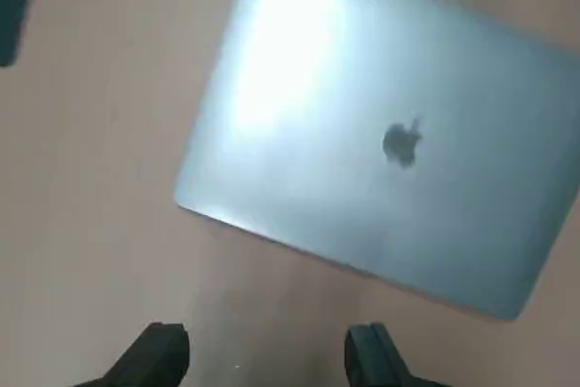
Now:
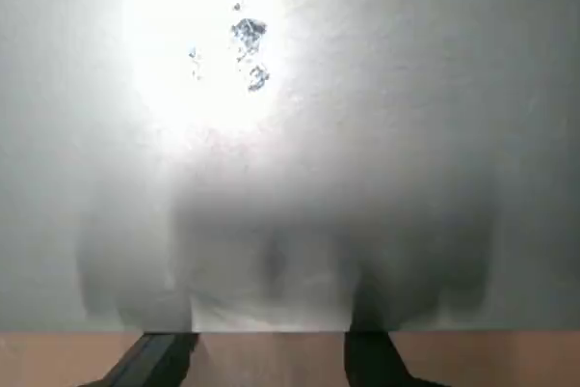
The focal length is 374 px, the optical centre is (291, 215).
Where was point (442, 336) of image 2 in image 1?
[442, 288]
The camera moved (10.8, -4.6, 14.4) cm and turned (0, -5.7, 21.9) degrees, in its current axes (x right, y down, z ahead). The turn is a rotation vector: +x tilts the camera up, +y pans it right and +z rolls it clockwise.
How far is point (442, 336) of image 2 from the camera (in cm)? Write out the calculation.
In image 1: (442, 288)
Lens distortion: small
Without the rotation = (442, 288) rotated by (0, 5.7, -21.9) degrees = (504, 220)
Disparity in y = 220 - 336 = -116 px
Pixels from centre = 220 - 215 = 5 px
Depth = (focal length * move down - pixels from centre * move ahead) / disparity = (374 * (-4.6) - 5 * 14.4) / (-116) = (-1720.4 - 72) / (-116) = -1792.4 / (-116) = 15.5 cm
